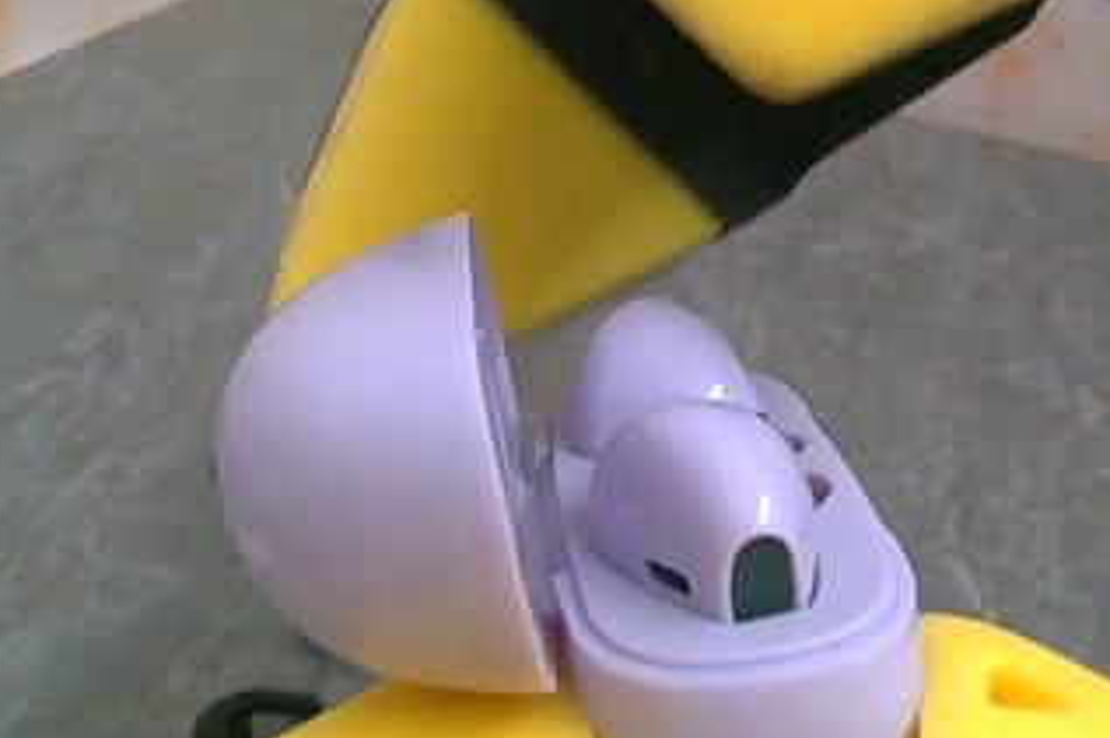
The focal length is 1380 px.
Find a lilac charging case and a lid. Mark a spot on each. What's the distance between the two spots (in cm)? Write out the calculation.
Lilac charging case: at (674, 540), depth: about 7.4 cm
Lid: at (379, 494), depth: about 6.8 cm
Gap across the image: about 1.5 cm
Depth gap = 7.4 - 6.8 = 0.6 cm
Distance = sqrt(gap across the image^2 + depth gap^2) = sqrt(1.5^2 + 0.6^2) = 1.6 cm
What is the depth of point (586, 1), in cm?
19.6
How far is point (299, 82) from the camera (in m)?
0.720
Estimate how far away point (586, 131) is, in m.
0.189
